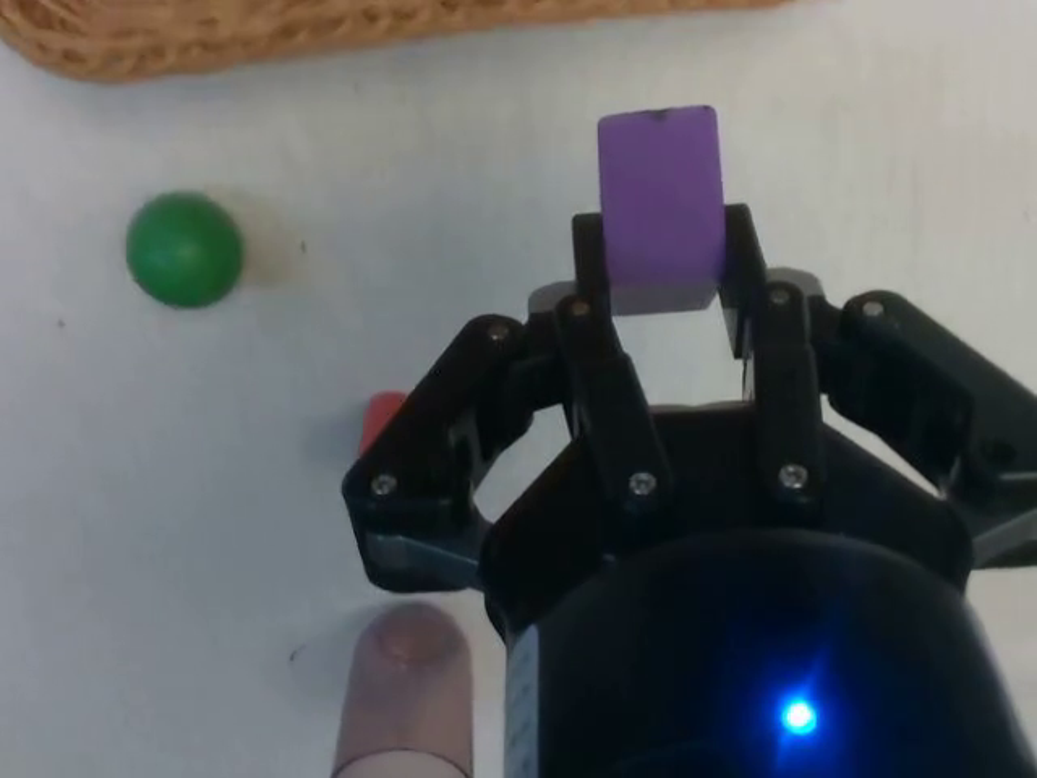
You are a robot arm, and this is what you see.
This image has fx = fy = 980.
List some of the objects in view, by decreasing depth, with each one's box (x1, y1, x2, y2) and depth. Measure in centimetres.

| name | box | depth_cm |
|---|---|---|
| pinkish brown bottle | [332, 603, 473, 778] | 47.8 |
| green ball | [126, 193, 243, 308] | 38.2 |

